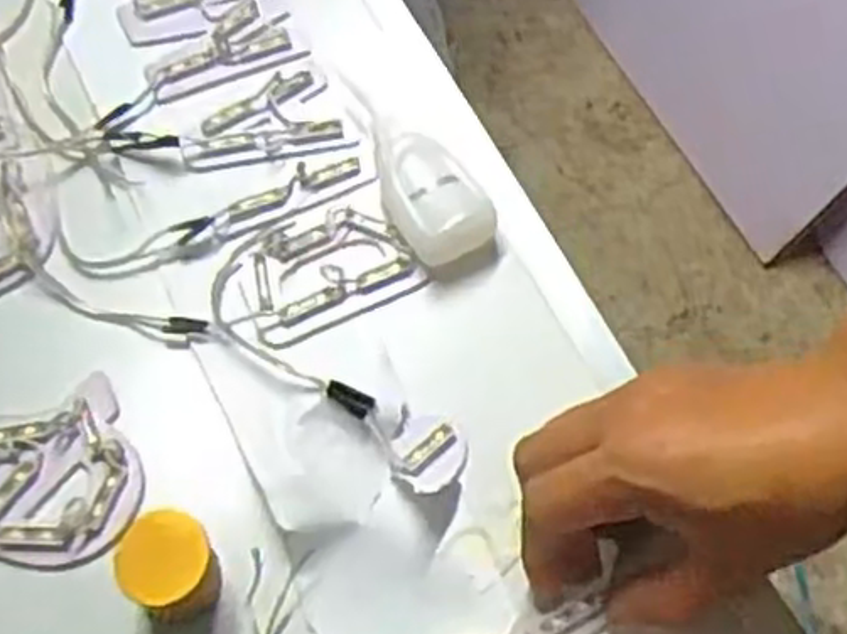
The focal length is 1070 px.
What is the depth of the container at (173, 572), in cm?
40.2
